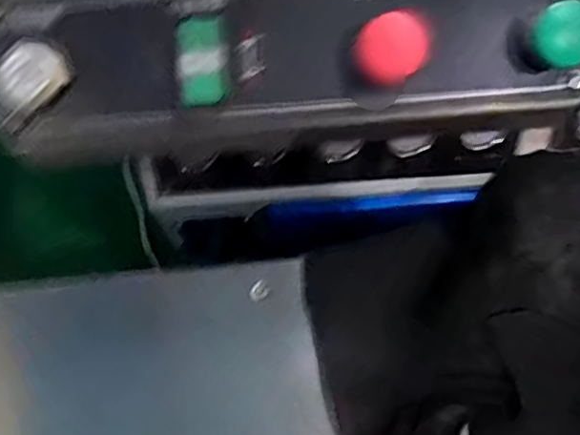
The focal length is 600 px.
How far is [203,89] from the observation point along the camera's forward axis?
0.38m

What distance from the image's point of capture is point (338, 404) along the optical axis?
552mm

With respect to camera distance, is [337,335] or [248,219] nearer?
[337,335]

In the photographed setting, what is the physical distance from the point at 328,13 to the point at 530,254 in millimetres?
277

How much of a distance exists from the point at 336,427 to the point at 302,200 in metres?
0.26

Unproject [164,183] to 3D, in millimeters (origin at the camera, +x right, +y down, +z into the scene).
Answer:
(-144, -39, 677)

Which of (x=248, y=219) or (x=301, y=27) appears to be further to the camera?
(x=248, y=219)

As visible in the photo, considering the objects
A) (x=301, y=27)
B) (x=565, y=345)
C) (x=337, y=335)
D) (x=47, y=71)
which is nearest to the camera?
(x=47, y=71)

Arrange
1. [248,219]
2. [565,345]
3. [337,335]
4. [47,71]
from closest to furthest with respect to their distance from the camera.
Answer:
[47,71], [565,345], [337,335], [248,219]

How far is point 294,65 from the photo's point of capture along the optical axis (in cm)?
44.5

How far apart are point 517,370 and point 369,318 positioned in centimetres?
12.1

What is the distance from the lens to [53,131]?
0.39m

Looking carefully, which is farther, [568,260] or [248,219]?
[248,219]

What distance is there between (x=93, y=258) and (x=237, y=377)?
0.74 meters

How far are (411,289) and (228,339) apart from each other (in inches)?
7.32

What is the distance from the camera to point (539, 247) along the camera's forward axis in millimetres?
535

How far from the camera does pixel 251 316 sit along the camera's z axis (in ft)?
1.92

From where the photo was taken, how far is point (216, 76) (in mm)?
378

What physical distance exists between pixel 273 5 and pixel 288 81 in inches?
2.23

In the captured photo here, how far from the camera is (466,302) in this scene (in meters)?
0.51

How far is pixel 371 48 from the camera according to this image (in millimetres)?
384

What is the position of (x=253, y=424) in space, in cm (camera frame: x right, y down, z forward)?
(-3.5, 19.6, 56.4)

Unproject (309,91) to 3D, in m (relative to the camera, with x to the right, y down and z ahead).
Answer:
(0.014, -0.095, 0.451)
